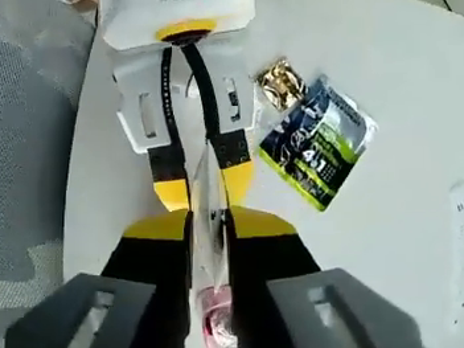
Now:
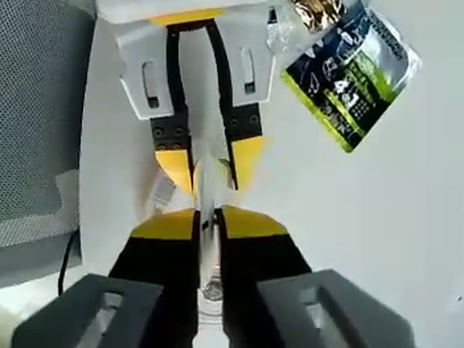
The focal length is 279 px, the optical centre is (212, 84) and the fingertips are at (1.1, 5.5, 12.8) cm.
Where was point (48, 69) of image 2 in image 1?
[31, 148]
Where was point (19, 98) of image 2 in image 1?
[3, 169]
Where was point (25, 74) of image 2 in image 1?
[10, 148]
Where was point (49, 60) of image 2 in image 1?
[33, 140]
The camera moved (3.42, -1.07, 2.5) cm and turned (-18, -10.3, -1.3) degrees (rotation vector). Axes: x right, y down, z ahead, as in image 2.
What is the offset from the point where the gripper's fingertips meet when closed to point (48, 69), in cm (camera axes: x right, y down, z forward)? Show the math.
In image 1: (31, 148)
Lens distortion: too large to triangulate
Depth ≈ 28.3 cm
Right of the camera ≈ -18.9 cm
Down from the camera ≈ -1.7 cm
From the fingertips = (right, down, depth) − fingertips = (-18.9, -1.7, 28.3) − (1.1, 5.5, 12.8) = (-20.0, -7.2, 15.5) cm
Is that point where the fingertips would close? no
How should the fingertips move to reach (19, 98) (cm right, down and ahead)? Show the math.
In image 1: (3, 169)
Lens distortion: too large to triangulate
Depth ≈ 25.0 cm
Right of the camera ≈ -20.9 cm
Down from the camera ≈ 1.5 cm
From the fingertips = (right, down, depth) − fingertips = (-20.9, 1.5, 25.0) − (1.1, 5.5, 12.8) = (-22.0, -4.0, 12.2) cm
Is that point where the fingertips would close? no
